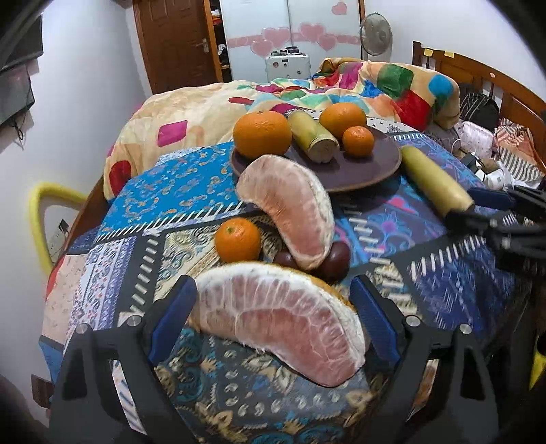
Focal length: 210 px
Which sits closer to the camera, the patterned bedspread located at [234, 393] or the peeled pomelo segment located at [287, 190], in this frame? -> The patterned bedspread.
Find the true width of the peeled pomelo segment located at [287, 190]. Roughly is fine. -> Roughly 0.04 m.
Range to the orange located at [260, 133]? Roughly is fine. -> Roughly 0.20 m.
